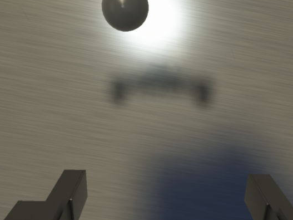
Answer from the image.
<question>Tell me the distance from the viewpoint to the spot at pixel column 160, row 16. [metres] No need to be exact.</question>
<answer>0.24</answer>
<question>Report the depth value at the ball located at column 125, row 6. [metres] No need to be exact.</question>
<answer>0.20</answer>
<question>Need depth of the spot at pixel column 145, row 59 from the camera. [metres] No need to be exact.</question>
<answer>0.26</answer>
